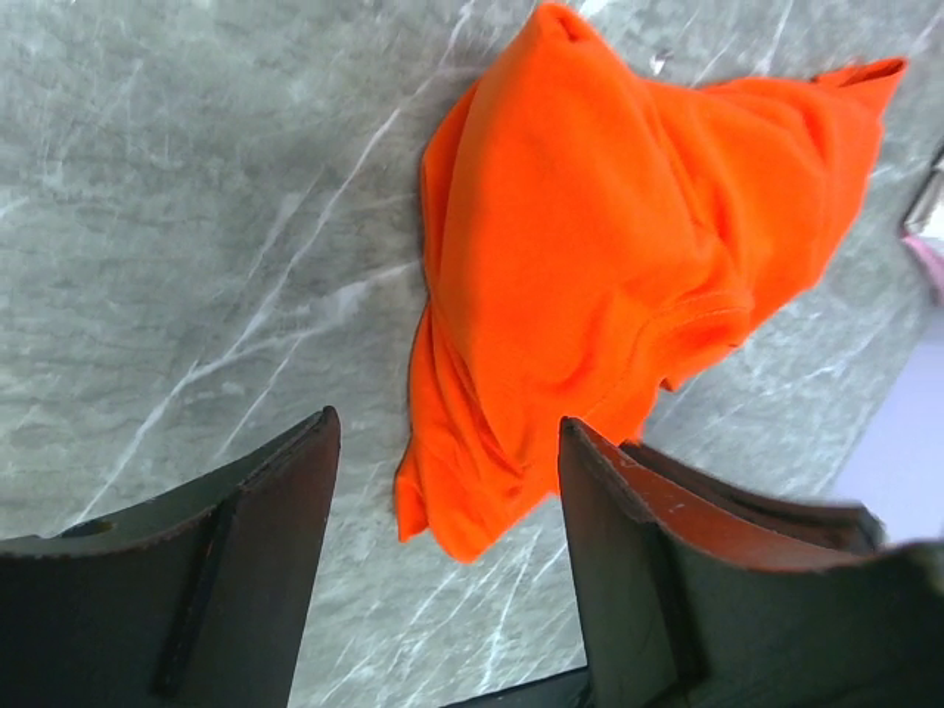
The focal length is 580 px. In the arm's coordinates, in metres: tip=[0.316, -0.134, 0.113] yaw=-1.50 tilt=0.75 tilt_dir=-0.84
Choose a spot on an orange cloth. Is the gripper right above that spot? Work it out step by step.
Orange cloth: at (621, 221)
Going straight down, the gripper lands at: (302, 309)
Error right in the picture ≈ 0.097 m
Error up in the picture ≈ 0.035 m
Picture right, in the arm's axes = (cos(yaw), sin(yaw)) = (cos(-1.50), sin(-1.50)) = (0.071, -0.997)
Picture up, in the arm's axes = (-sin(yaw), cos(yaw)) = (0.997, 0.071)
Move = error right × picture right + error up × picture up = 0.097 × (0.071, -0.997) + 0.035 × (0.997, 0.071) = (0.042, -0.094) m
Target = tip + move = (0.316, -0.134) + (0.042, -0.094) = (0.358, -0.228) m
Distance to move = √(0.042² + (-0.094)²) = 0.103 m
Lined up (within 0.02 m)? 0.103 ≥ 0.02, so no
